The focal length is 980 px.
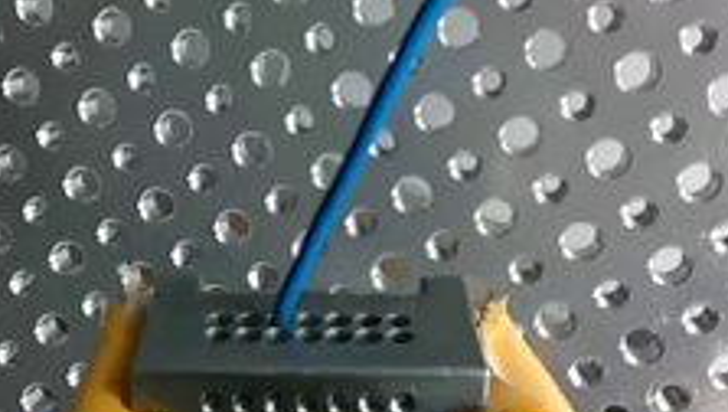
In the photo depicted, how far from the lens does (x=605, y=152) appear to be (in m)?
0.228

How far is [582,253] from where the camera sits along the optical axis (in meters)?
0.233

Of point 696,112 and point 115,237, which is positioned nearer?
point 696,112

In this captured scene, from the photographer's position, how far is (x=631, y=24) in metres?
0.222

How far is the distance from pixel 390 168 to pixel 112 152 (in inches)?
2.71

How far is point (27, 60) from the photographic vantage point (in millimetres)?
237

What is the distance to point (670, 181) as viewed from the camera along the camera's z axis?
22.7 centimetres

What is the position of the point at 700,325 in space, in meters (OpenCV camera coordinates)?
(0.077, 0.028, 0.234)

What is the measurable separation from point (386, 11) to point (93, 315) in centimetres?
10.7

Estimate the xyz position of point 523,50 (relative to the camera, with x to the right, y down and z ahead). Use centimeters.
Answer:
(3.6, -3.5, 22.5)

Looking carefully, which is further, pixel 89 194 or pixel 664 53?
pixel 89 194

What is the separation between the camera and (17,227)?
24.6 centimetres

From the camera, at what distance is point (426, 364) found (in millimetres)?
110

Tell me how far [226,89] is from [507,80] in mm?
66

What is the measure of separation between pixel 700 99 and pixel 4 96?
0.538 ft

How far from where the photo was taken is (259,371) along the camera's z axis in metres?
0.110

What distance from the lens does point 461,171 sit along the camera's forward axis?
23.3 centimetres

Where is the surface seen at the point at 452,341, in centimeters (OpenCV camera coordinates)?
(1.0, 1.6, 11.4)

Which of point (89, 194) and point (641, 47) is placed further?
point (89, 194)

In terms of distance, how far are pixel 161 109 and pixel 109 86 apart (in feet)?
0.046
